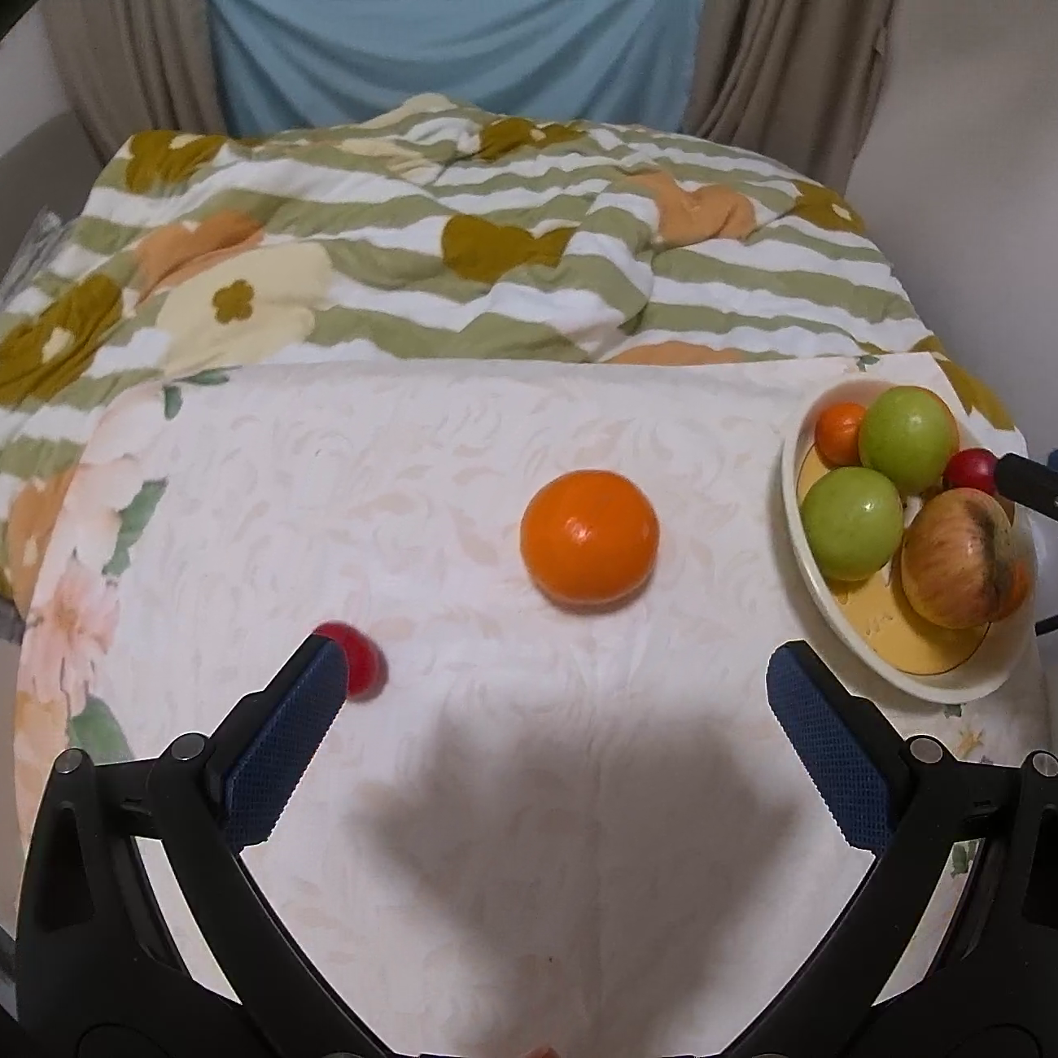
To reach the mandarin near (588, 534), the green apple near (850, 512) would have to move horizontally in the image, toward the left.
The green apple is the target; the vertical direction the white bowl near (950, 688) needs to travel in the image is up.
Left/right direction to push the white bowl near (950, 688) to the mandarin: left.
